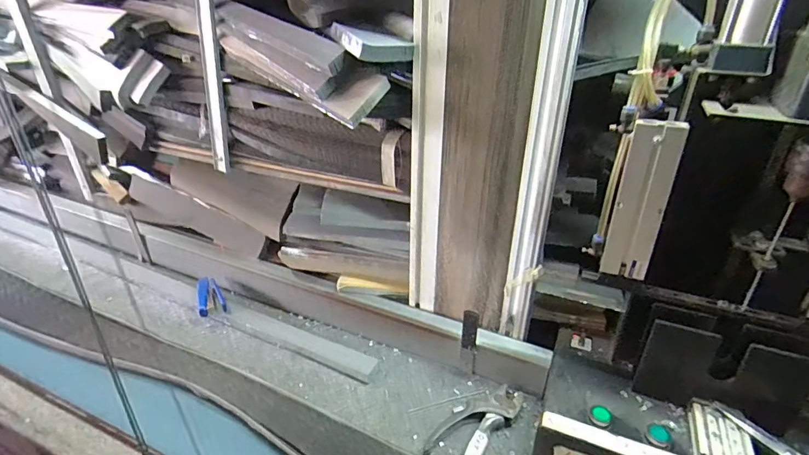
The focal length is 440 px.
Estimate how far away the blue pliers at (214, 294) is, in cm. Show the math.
Edges: (206, 277), (206, 317)
Physical size across the view ~ 8.0 cm
Size in pixels = 317 - 277 = 40 px
Distance from the camera = focal length * physical size / size in pixels = 440 * 8.0 / 40 = 88.0 cm
